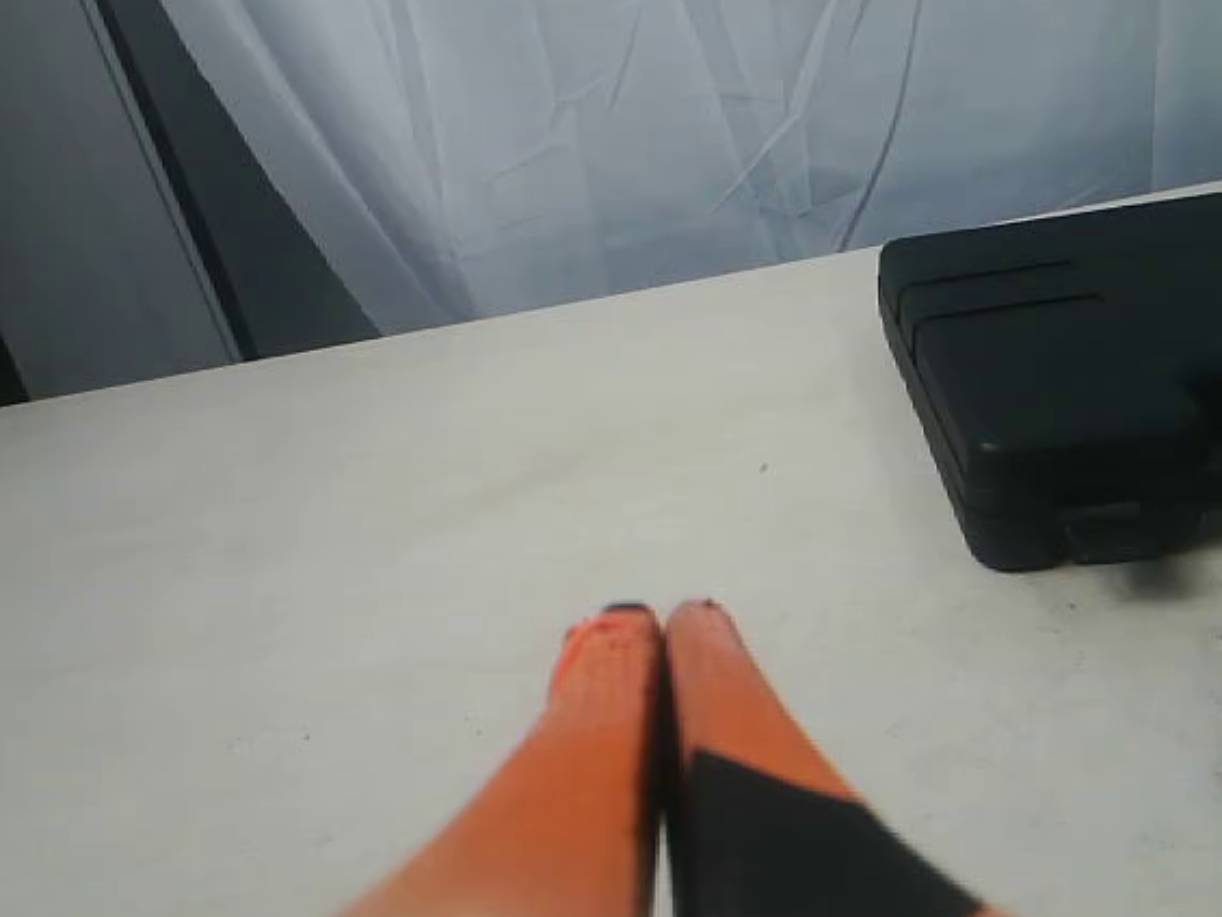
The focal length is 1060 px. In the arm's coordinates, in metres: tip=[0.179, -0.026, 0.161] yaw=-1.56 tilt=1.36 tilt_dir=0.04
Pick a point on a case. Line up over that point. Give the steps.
Case: at (1132, 370)
Spot straight below the gripper: below the image
Error right in the image ≈ 0.160 m
Error up in the image ≈ 0.257 m
Image right, in the arm's axes = (cos(yaw), sin(yaw)) = (cos(-1.56), sin(-1.56)) = (0.011, -1.000)
Image up, in the arm's axes = (-sin(yaw), cos(yaw)) = (1.000, 0.011)
Move = error right × image right + error up × image up = 0.160 × (0.011, -1.000) + 0.257 × (1.000, 0.011) = (0.259, -0.157) m
New position = tip + move = (0.179, -0.026) + (0.259, -0.157) = (0.438, -0.183) m
Distance to move = √(0.259² + (-0.157)²) = 0.303 m
Already lined up (within 0.02 m)? 0.303 ≥ 0.02, so no
